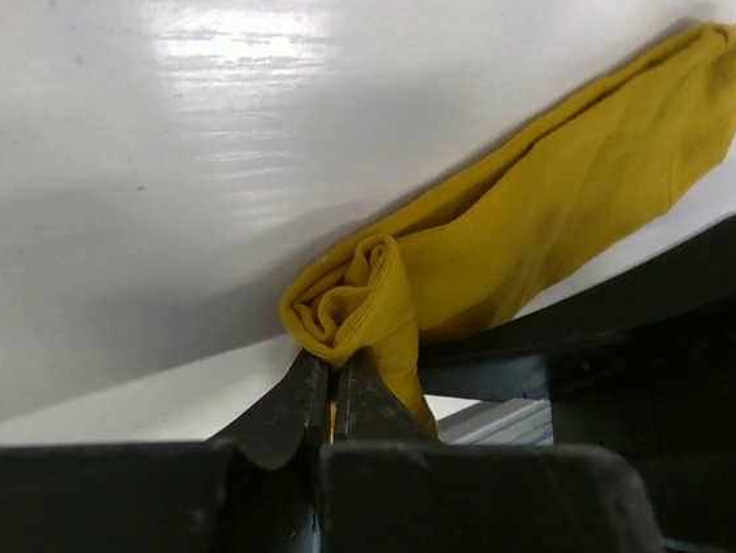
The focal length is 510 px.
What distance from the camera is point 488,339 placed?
0.518ft

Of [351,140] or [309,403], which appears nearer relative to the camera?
[309,403]

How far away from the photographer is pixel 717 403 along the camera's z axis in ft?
0.388

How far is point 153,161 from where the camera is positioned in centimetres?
9.7

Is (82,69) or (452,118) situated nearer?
(82,69)

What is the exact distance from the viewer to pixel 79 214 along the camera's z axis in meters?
0.095

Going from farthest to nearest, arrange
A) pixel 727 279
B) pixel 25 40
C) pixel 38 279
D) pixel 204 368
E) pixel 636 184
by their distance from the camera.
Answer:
pixel 636 184 → pixel 204 368 → pixel 727 279 → pixel 38 279 → pixel 25 40

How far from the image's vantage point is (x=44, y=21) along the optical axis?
75 mm

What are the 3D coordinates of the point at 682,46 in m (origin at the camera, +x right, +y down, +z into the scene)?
(0.095, -0.070, 0.156)

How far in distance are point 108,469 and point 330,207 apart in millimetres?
100

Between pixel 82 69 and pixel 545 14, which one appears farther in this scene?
pixel 545 14

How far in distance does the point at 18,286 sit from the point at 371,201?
8.2 cm

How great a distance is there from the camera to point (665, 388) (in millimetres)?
135

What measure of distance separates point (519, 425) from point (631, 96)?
220 millimetres

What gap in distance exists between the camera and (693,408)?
4.87 inches

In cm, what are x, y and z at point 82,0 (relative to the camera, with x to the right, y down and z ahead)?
(-4.3, -4.1, 7.6)

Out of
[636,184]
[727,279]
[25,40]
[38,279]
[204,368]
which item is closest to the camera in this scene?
[25,40]

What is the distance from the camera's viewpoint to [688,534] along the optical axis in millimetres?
117

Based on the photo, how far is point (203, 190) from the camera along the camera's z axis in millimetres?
106

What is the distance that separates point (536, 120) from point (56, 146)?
121mm

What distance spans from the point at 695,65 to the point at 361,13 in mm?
116

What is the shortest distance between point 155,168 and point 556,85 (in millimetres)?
110

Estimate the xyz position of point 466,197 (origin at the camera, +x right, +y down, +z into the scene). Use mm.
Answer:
(29, -23, 149)
